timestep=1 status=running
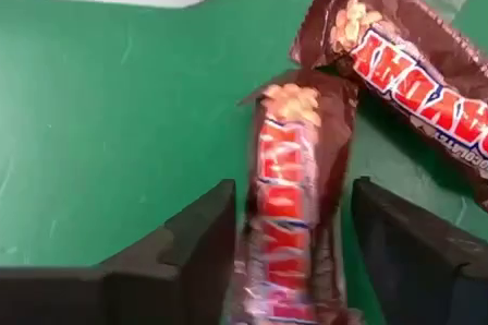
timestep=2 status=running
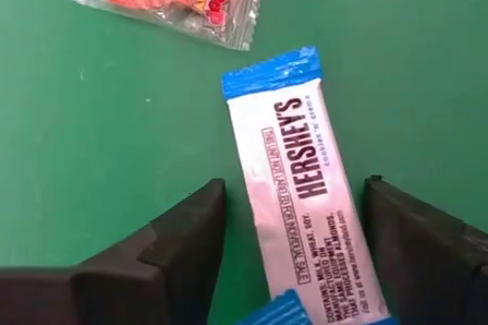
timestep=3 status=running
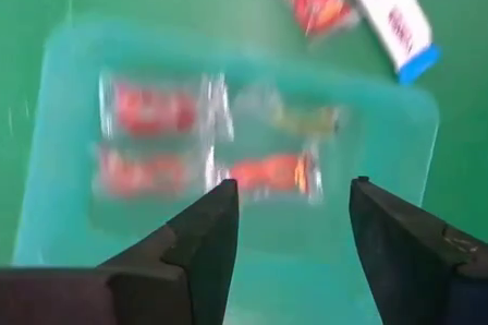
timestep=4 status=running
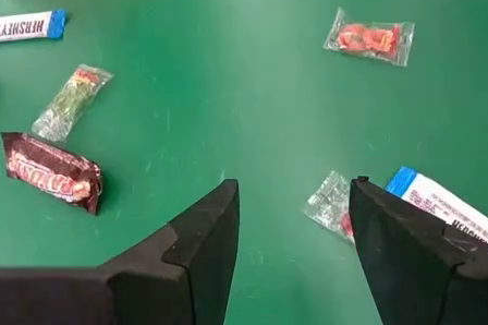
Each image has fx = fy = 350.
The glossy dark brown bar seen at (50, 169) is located 9in from the end effector's fingertips.
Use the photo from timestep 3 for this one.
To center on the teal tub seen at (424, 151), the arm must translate right.
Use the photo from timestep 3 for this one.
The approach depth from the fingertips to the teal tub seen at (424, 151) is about 6in.
